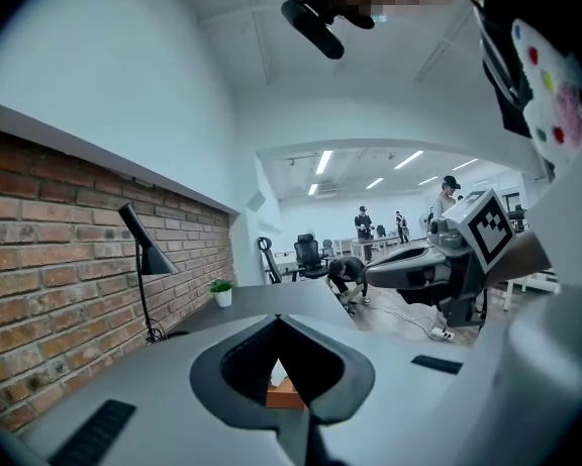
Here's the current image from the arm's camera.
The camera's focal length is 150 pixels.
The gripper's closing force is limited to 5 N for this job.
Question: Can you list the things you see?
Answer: I see a grey table, a brick wall, a desk lamp, a potted plant, office chairs, several people, a robot arm with a black-and-white marker, and a small orange-brown object near the gripper.

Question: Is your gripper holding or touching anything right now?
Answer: I can't tell for sure, but there is a small orange-brown object with something white above it visible between the gripper's fingers.

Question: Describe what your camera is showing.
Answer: A dark gripper reaches over a grey table beside a brick wall with a desk lamp and a plant, while people and office chairs fill a bright white room in the background.

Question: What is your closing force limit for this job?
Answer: 5 N

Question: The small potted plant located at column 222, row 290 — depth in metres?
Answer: approx. 0.79 m

